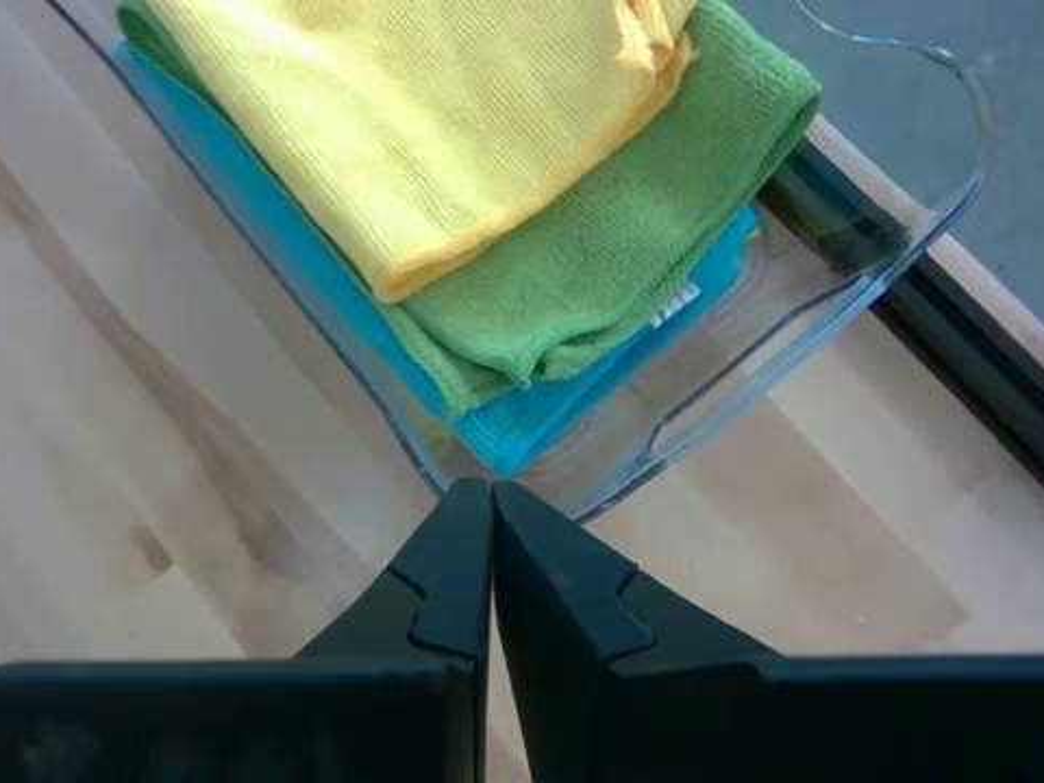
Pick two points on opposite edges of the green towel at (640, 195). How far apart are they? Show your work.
True size ≈ 14.3 cm
Opposite edges: (440, 388), (785, 57)
Size in pixels = √((785 - 440)² + (388 - 57)²) = 478 px
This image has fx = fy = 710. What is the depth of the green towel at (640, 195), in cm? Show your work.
Depth = focal length × true size / size in pixels = 710 × 14.3 / 478 = 21.2 cm
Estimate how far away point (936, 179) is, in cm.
26.6
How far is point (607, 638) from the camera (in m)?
0.063
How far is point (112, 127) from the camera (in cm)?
30.6
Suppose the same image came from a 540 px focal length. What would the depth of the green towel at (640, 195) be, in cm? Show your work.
Depth = focal length × true size / size in pixels = 540 × 14.3 / 478 = 16.2 cm
